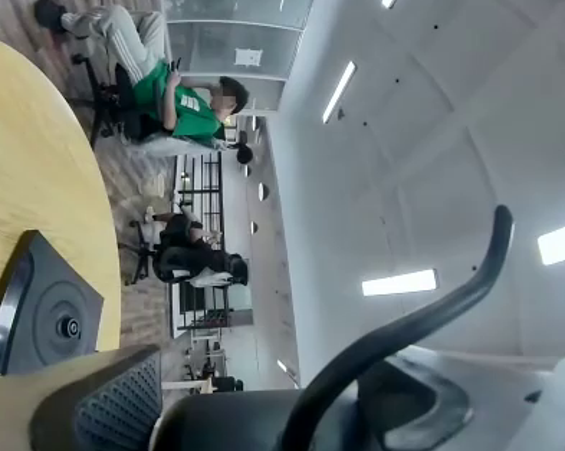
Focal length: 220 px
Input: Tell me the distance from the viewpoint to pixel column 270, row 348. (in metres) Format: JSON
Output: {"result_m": 6.09}
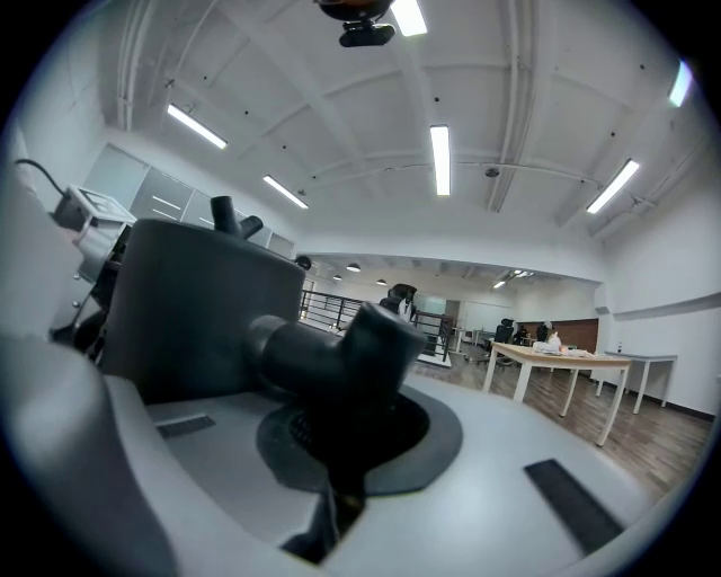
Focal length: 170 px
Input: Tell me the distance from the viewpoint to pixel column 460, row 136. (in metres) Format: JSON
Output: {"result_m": 2.11}
